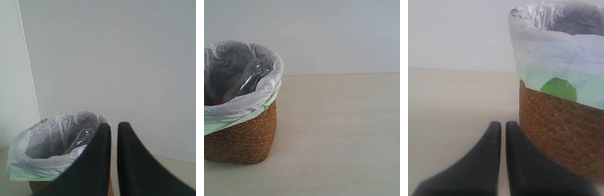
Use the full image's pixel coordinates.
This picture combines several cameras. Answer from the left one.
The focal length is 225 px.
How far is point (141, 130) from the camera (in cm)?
89.6
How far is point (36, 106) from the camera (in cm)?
124.3
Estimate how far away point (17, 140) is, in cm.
60.8
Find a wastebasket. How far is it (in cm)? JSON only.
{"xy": [38, 160], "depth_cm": 48.7}
